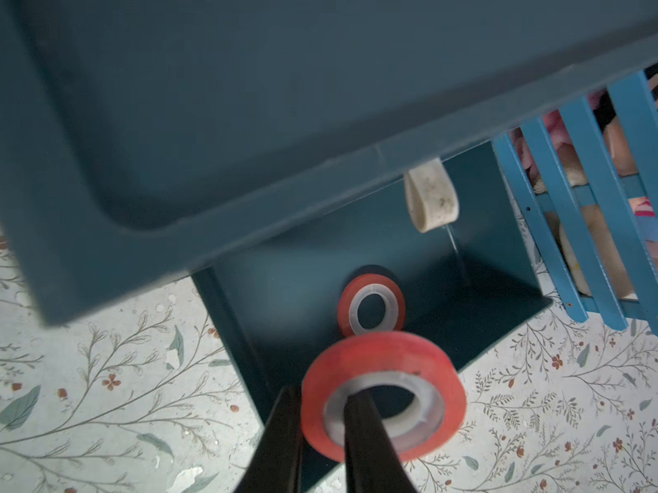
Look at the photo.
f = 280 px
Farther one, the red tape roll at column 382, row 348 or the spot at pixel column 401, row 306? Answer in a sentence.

That's the spot at pixel column 401, row 306.

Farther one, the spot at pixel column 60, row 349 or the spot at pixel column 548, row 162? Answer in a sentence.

That's the spot at pixel column 548, row 162.

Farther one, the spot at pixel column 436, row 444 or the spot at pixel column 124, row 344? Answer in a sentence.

That's the spot at pixel column 124, row 344.

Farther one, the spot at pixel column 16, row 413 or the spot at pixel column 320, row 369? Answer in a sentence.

That's the spot at pixel column 16, row 413.

